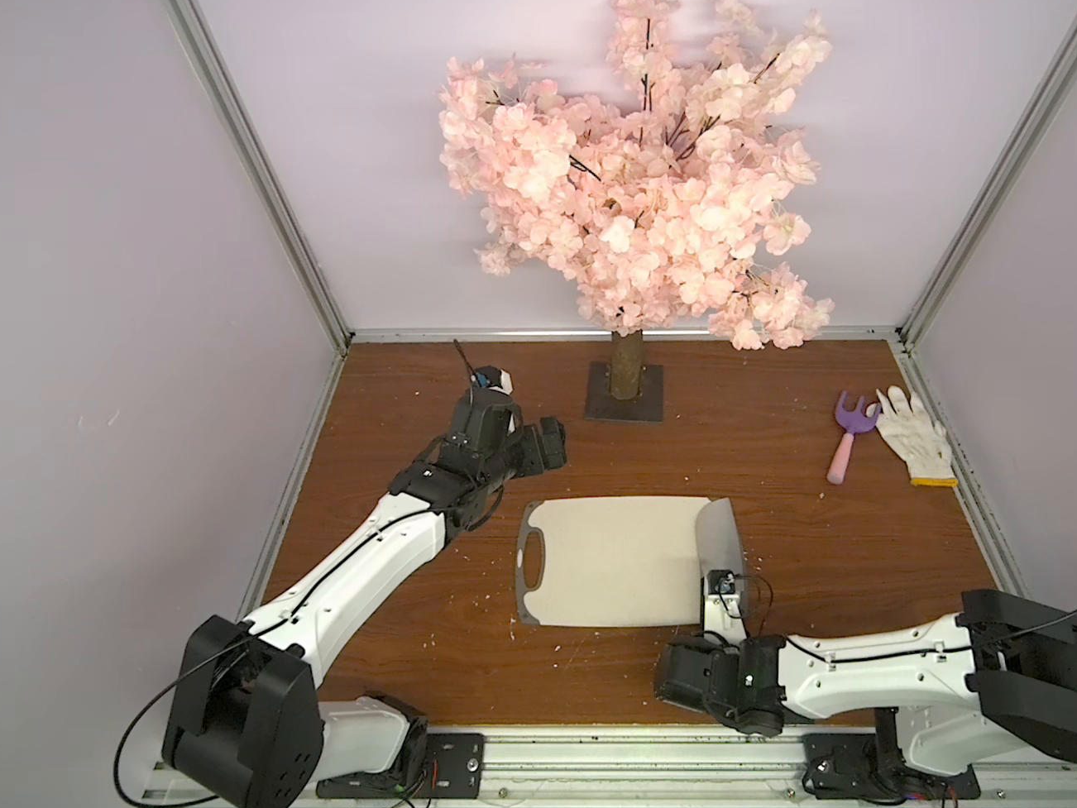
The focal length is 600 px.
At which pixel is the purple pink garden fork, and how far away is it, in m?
(857, 420), 1.075 m
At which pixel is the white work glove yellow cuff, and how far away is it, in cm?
(925, 446), 105.4 cm
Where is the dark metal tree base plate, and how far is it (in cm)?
(600, 402), 112.5 cm
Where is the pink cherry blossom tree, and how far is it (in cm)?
(667, 195), 65.9 cm
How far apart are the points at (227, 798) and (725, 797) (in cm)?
56.5
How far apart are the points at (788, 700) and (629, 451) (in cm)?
55.8
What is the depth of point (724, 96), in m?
0.674
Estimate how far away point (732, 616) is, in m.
0.742
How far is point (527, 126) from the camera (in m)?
0.633
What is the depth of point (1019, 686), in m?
0.421
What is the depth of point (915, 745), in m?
0.610
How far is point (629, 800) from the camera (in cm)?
73.5
